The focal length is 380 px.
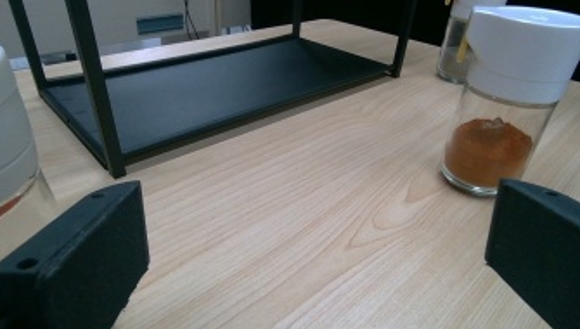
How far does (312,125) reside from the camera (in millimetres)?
384

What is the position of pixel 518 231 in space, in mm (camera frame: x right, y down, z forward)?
(53, 16, 89)

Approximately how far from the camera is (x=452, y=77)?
0.518m

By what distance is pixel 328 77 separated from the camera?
18.93 inches

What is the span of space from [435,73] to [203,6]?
1455 millimetres

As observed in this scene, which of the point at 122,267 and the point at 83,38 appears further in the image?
the point at 83,38

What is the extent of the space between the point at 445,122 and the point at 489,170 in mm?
145

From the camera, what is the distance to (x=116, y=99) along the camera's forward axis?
38.9cm

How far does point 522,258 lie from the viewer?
0.088m

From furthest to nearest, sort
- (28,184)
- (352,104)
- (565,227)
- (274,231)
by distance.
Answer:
(352,104), (274,231), (28,184), (565,227)

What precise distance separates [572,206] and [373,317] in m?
0.137

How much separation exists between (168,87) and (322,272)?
29.6 cm

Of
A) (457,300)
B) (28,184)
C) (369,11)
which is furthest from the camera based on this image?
(369,11)

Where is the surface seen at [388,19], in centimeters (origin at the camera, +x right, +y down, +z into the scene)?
(25.9, -38.0, 100.7)

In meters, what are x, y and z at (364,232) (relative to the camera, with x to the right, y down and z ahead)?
(0.049, 0.046, 0.252)

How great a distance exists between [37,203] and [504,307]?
227 millimetres

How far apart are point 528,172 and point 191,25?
1.688 meters

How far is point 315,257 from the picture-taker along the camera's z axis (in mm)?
229

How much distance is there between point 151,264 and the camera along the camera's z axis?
215mm

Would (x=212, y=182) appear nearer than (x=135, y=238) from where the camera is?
No

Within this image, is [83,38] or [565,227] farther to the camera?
[83,38]

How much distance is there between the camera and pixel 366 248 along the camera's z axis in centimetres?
24.0

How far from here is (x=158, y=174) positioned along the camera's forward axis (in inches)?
11.51
